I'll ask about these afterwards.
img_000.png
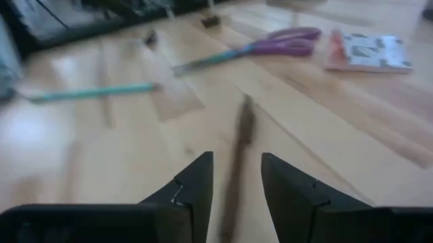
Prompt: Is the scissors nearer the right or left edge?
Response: Right.

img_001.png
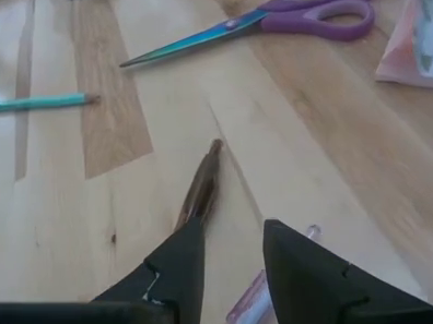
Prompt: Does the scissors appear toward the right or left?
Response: Right.

